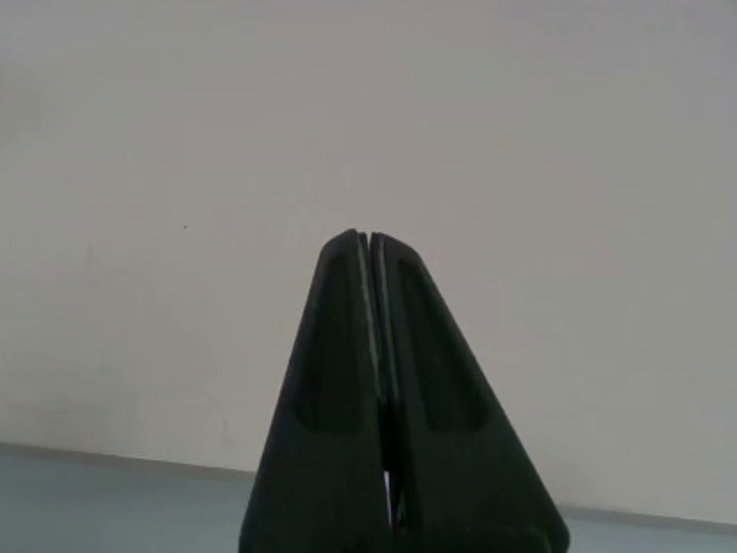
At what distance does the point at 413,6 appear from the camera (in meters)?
0.585

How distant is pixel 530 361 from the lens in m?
0.331

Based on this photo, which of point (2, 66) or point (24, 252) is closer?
point (24, 252)

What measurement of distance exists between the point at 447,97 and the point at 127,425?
35.3cm

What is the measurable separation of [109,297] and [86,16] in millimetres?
369

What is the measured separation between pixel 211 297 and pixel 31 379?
108 millimetres

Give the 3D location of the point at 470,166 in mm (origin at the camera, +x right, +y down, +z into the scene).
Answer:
(73, -81, 433)

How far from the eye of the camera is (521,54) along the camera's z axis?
20.91 inches

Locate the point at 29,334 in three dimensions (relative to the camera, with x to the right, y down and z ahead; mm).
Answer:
(-197, 34, 323)

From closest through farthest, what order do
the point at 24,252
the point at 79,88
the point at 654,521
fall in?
the point at 654,521 → the point at 24,252 → the point at 79,88

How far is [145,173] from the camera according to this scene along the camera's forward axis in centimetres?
41.5

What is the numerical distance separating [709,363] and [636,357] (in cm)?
3.9

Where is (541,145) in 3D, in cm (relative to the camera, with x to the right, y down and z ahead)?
(13.0, -10.0, 45.2)

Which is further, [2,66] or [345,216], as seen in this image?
[2,66]

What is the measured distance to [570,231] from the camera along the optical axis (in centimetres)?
39.5

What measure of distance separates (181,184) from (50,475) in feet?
0.680

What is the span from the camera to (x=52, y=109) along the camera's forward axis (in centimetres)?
45.7

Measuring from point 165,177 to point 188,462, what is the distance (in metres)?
0.217

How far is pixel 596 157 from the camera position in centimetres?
44.5

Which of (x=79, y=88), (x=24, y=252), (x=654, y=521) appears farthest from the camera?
(x=79, y=88)

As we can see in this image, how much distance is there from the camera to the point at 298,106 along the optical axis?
0.476 meters

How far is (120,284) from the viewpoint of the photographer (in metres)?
0.349

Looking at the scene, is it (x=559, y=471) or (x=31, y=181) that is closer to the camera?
(x=559, y=471)
